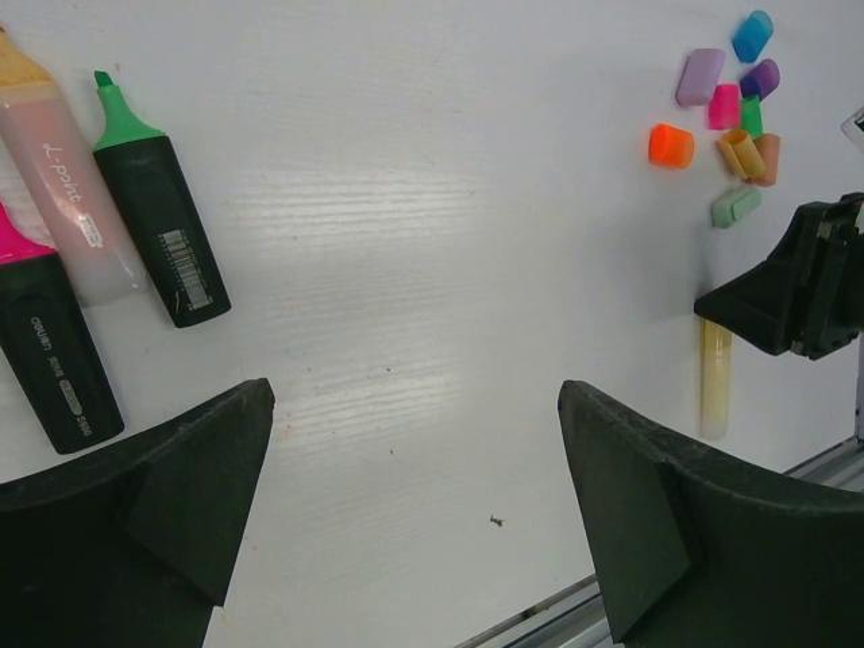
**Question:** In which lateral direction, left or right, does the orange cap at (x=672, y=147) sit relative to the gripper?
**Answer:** right

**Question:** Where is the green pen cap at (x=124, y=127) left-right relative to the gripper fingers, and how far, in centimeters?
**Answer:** 11.1 cm left

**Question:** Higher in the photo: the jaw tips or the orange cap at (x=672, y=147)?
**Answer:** the orange cap at (x=672, y=147)

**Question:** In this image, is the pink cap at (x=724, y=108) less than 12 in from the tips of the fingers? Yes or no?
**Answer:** no

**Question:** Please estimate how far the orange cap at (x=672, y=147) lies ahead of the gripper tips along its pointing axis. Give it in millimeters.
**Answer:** about 249 mm

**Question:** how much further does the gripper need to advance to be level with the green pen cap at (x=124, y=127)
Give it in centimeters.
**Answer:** about 10.2 cm

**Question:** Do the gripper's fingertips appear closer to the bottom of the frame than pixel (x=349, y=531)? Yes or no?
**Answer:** no

